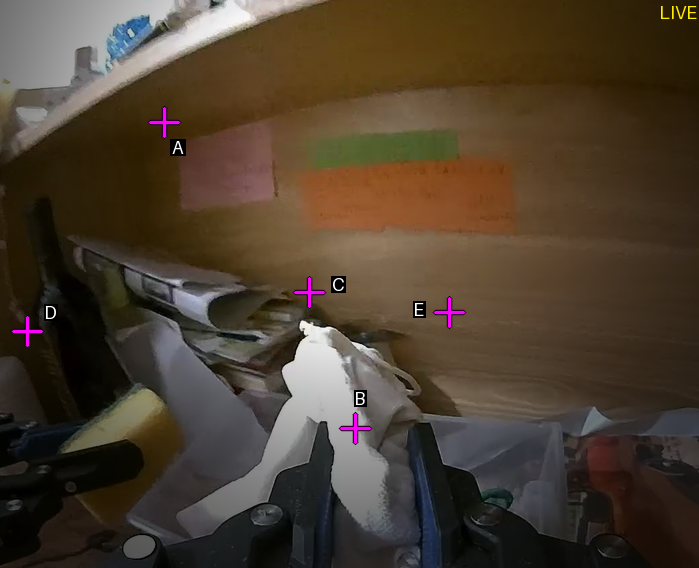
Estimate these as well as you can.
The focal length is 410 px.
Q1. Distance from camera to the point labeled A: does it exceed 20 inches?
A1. No.

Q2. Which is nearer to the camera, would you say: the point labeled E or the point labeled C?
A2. The point labeled E.

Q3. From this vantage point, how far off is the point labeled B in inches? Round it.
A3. About 4 inches.

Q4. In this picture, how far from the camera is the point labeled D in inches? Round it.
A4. About 14 inches.

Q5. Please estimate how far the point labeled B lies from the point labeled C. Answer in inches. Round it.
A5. About 14 inches.

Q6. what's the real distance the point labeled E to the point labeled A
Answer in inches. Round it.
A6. About 13 inches.

